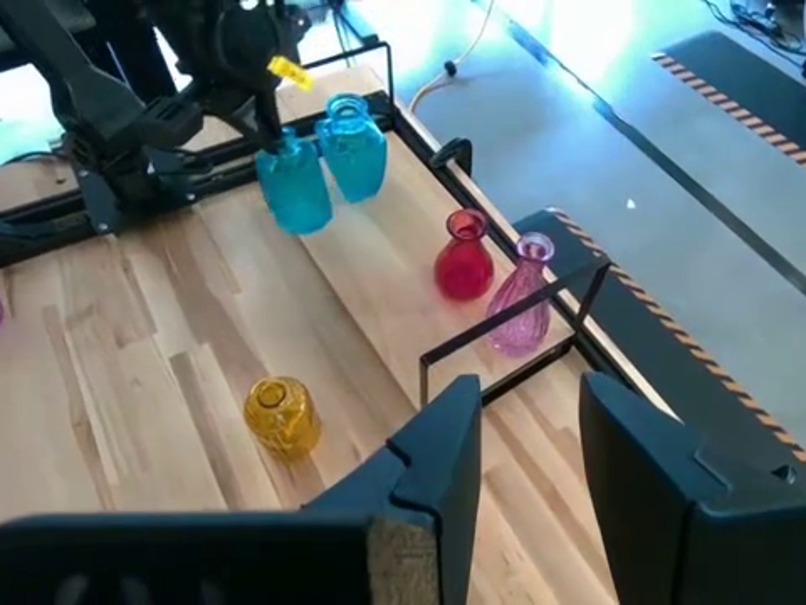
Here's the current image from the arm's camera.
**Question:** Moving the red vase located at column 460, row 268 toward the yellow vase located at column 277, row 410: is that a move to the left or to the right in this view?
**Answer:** left

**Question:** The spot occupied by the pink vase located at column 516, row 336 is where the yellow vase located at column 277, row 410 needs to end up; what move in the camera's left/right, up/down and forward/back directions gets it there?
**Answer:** right: 21.8 cm, then up: 6.1 cm, then forward: 8.5 cm

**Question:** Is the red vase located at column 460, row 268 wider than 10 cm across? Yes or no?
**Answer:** no

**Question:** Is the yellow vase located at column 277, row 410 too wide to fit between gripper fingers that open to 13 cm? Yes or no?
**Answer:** no

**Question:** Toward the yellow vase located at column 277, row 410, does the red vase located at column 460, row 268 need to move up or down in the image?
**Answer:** down

